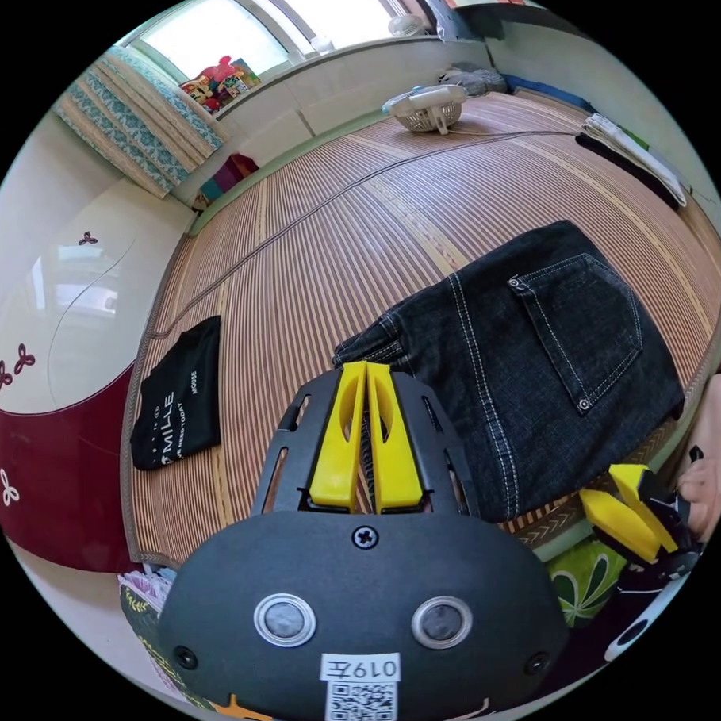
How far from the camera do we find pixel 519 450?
16.3cm

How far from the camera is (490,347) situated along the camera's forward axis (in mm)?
212

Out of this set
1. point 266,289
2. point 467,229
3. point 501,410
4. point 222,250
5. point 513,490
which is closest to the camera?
point 513,490

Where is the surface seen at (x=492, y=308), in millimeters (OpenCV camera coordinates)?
(147, -59, 218)

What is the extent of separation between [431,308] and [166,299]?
1.117m

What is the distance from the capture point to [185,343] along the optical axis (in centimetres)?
49.2

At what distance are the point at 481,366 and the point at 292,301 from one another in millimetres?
339

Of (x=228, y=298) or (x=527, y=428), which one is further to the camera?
(x=228, y=298)

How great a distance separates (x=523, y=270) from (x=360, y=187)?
1.565 ft

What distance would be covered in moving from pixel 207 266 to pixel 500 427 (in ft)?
3.192

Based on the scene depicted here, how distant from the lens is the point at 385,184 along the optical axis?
0.443 metres

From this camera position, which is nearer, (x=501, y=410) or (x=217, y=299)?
(x=501, y=410)

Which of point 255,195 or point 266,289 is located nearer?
point 266,289

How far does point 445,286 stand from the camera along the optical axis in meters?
0.236

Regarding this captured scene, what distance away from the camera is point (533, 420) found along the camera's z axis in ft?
0.560

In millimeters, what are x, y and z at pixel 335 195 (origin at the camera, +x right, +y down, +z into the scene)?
(-68, -446, 505)

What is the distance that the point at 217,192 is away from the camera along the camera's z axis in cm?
112.2

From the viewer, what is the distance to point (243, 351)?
408mm

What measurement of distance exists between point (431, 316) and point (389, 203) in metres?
0.332

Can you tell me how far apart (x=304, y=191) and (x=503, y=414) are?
0.805 m

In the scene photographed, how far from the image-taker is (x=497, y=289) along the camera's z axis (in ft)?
0.720

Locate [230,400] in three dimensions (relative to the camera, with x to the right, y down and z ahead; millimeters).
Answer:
(-251, 75, 380)

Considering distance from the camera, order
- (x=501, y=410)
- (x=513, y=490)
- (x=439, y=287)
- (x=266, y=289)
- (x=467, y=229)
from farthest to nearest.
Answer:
1. (x=266, y=289)
2. (x=467, y=229)
3. (x=439, y=287)
4. (x=501, y=410)
5. (x=513, y=490)
